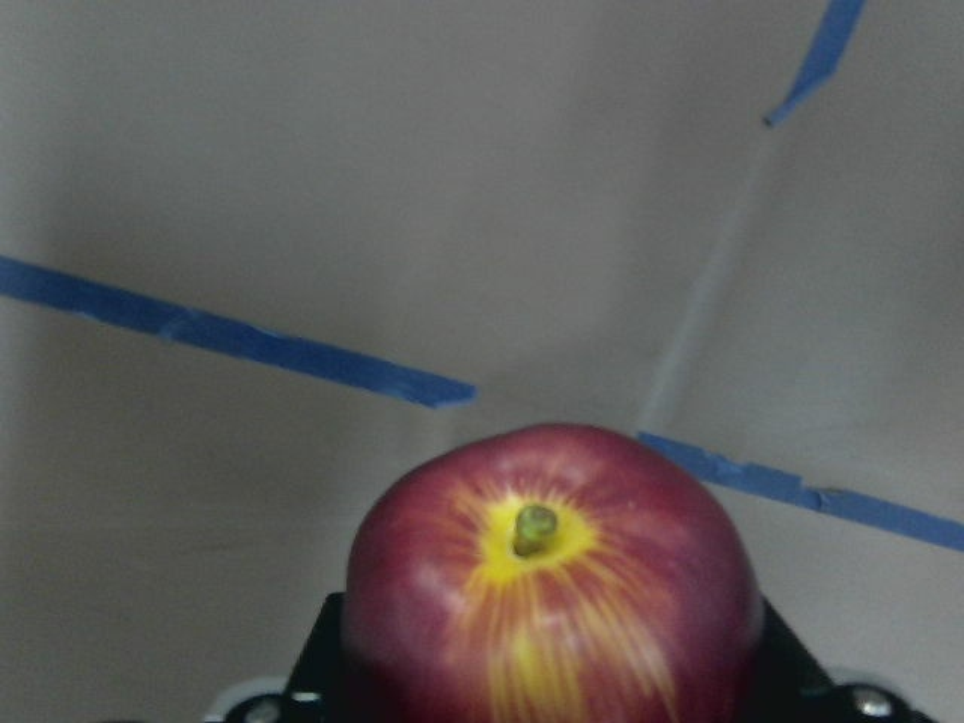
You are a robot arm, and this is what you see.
Question: Check the distance from my fingertips to the red apple. Report lengths in meters.
Answer: ~0.040 m

